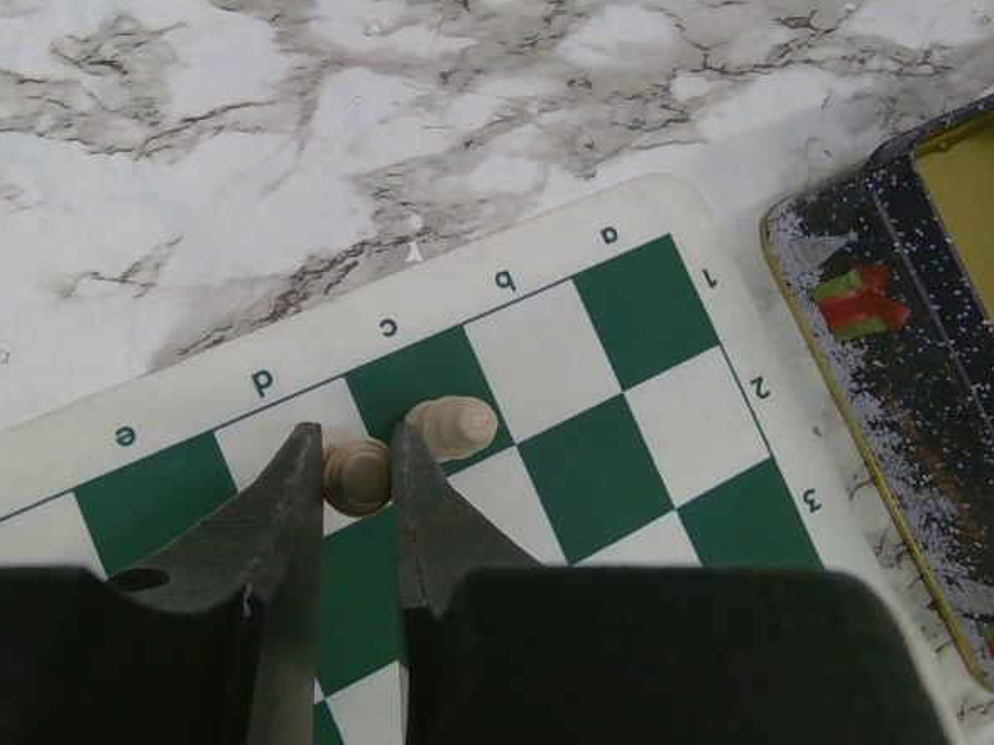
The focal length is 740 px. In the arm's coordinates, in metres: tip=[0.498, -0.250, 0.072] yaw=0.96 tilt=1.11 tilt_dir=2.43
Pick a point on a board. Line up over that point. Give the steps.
Board: at (580, 321)
Where the gripper would land: (360, 440)
Error right in the picture ~ 0.072 m
Error up in the picture ~ 0.040 m
Picture right, in the arm's axes = (cos(yaw), sin(yaw)) = (cos(0.96), sin(0.96)) = (0.574, 0.819)
Picture up, in the arm's axes = (-sin(yaw), cos(yaw)) = (-0.819, 0.574)
Move = error right * picture right + error up * picture up = 0.072 * (0.574, 0.819) + 0.040 * (-0.819, 0.574) = (0.009, 0.082) m
Goal = tip + move = (0.498, -0.250) + (0.009, 0.082) = (0.507, -0.168) m
Distance to move = sqrt(0.009**2 + 0.082**2) = 0.082 m
Lined up already (within 0.02 m)? 0.082 >= 0.02, so no
